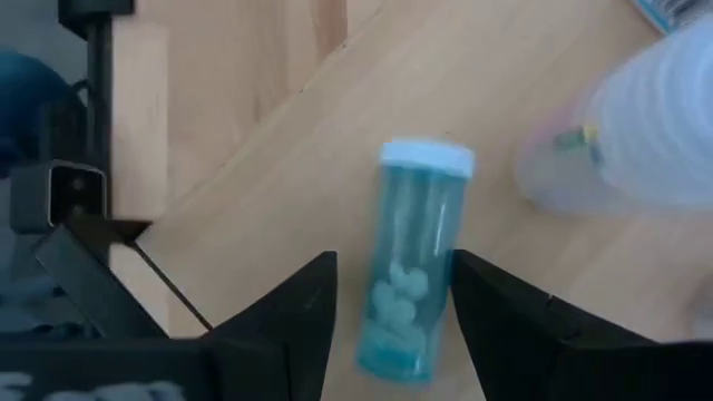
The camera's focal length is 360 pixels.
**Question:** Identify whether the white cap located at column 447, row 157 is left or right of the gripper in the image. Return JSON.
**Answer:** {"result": "right"}

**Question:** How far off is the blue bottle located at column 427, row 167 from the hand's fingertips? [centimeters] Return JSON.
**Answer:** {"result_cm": 3}

